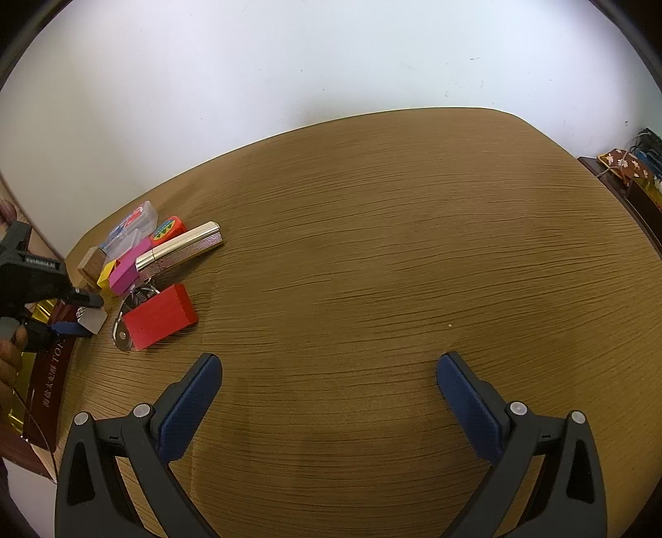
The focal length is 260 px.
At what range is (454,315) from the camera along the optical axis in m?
0.117

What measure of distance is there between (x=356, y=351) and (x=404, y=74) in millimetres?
403

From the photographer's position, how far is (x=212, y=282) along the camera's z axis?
178 millimetres

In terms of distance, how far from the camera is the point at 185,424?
0.068m

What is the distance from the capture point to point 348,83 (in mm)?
308

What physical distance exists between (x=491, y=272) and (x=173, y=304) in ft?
0.640

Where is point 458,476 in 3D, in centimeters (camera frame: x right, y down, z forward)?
(5.2, 7.9, 7.1)

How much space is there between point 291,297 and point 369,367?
0.063 meters

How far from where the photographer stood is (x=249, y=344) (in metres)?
0.137

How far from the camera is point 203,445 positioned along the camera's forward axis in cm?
10.3

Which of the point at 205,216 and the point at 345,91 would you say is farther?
the point at 345,91

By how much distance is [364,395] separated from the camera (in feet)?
0.346

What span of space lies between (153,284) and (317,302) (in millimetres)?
146

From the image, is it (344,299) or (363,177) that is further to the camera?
(363,177)

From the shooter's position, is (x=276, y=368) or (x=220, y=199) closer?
(x=276, y=368)

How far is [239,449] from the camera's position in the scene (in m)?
0.100

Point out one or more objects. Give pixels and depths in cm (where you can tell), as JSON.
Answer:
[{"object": "red block", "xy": [159, 317], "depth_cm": 14.2}, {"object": "cube", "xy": [93, 321]}, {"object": "gold ribbed case", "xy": [182, 250], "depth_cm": 18.1}]

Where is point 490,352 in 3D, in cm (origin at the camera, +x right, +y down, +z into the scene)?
(7.5, 3.4, 10.0)
